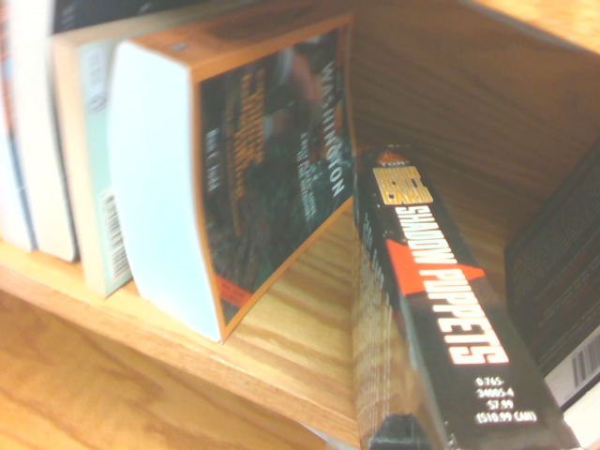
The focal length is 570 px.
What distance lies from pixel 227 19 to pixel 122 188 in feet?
0.37

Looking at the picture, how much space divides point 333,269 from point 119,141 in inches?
6.40

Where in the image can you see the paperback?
[441, 310]

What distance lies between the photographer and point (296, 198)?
1.198 ft

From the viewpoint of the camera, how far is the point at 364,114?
20.64 inches

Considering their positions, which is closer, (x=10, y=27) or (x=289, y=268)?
(x=10, y=27)

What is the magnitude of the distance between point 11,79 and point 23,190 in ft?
0.20

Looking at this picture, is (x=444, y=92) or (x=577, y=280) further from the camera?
(x=444, y=92)

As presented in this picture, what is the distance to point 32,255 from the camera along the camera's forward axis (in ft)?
1.03

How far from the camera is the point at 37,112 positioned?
270 mm

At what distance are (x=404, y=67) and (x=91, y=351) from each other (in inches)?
15.54

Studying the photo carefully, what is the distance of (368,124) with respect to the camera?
527 millimetres

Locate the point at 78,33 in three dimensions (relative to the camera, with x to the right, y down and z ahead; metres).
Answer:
(-0.097, -0.081, 0.250)

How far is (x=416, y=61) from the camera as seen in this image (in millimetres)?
486

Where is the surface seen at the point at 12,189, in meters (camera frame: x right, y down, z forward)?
(-0.150, -0.015, 0.298)

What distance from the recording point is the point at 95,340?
563 millimetres

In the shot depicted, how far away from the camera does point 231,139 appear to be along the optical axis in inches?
11.29

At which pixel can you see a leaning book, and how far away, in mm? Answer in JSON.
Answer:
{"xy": [254, 179], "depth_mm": 315}
